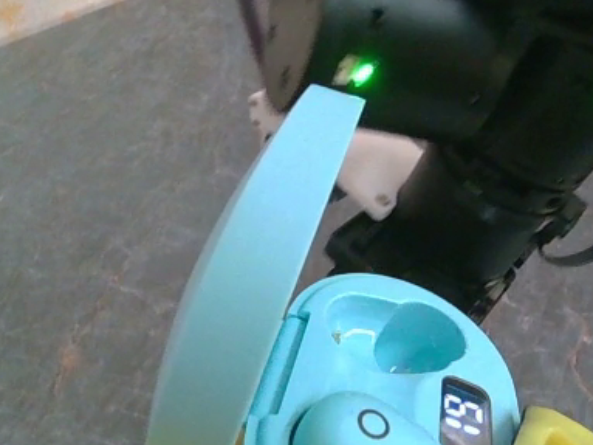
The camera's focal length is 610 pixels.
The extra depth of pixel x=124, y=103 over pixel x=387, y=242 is 36 cm.
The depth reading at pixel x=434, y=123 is 18 cm.
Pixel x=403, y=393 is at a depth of 9 cm.
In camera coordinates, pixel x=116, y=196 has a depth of 51 cm.
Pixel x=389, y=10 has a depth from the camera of 15 cm.
